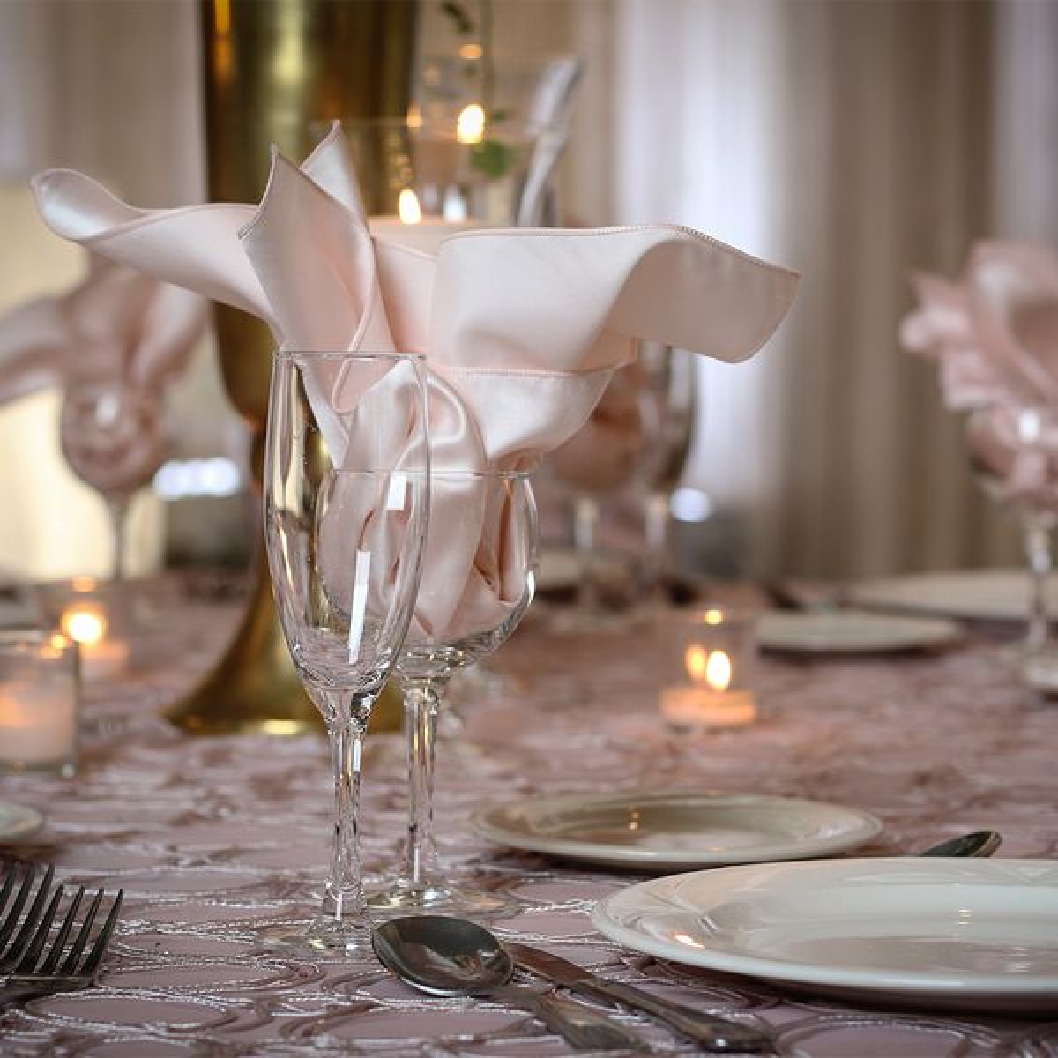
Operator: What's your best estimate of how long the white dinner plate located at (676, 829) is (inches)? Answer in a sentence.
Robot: In real life, the white dinner plate located at (676, 829) is about 6.3 inches long.
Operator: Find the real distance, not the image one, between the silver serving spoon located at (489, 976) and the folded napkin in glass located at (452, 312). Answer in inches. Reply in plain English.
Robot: Straight-line distance, the silver serving spoon located at (489, 976) to the folded napkin in glass located at (452, 312): 10.7 inches.
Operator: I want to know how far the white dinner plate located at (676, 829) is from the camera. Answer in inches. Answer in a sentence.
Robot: The white dinner plate located at (676, 829) appears at a camera distance of 47.3 inches.
